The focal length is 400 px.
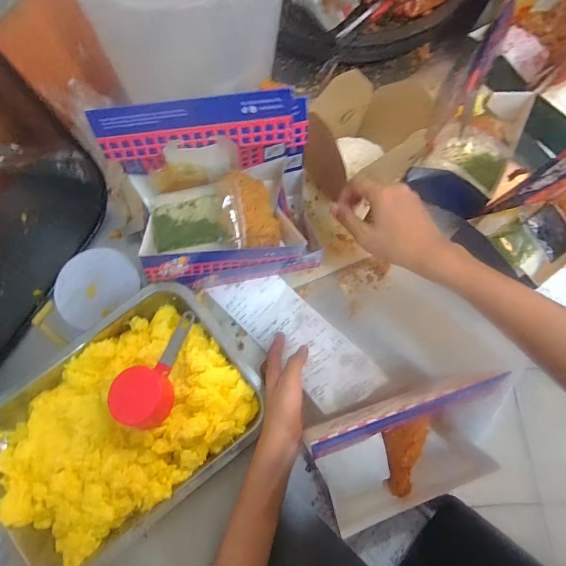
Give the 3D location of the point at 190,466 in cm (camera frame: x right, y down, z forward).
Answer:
(-10.2, 20.0, 40.9)

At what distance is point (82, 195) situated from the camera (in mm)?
533

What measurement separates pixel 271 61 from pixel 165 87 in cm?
14.5

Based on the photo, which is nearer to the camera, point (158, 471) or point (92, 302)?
point (158, 471)

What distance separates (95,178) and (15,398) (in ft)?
0.953

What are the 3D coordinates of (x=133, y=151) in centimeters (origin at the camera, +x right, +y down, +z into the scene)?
(-14.0, -12.0, 36.4)

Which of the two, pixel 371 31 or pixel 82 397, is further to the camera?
pixel 371 31

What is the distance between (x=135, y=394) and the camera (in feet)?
1.340

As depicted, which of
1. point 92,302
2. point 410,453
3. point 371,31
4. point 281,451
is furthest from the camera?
point 371,31

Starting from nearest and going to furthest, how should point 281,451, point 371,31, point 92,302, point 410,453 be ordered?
1. point 281,451
2. point 410,453
3. point 92,302
4. point 371,31

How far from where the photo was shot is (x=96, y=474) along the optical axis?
0.391 m

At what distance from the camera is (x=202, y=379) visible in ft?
1.385

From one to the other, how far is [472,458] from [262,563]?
23.9 centimetres

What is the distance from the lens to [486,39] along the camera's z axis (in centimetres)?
58.9

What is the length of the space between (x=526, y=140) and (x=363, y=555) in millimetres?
578

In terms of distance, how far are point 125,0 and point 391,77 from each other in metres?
0.397

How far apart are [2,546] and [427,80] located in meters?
0.807

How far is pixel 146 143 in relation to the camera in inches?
14.21

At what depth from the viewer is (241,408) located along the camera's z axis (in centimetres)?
42.8

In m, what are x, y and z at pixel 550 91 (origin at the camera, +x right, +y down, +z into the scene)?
(0.352, -0.252, 0.574)

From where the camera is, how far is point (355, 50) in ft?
1.900

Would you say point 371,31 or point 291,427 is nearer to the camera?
point 291,427

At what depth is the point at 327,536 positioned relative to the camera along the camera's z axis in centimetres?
42.0
